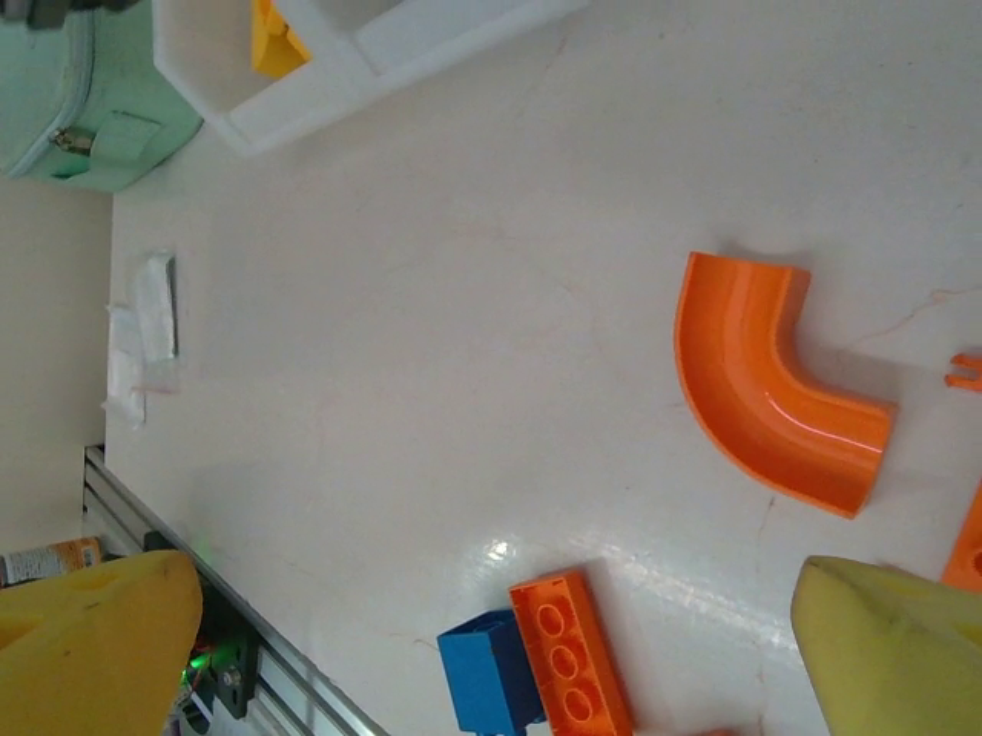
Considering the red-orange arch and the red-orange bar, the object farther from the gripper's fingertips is the red-orange bar.
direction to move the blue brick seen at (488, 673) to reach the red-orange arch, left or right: right
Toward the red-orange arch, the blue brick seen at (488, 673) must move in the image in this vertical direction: up.
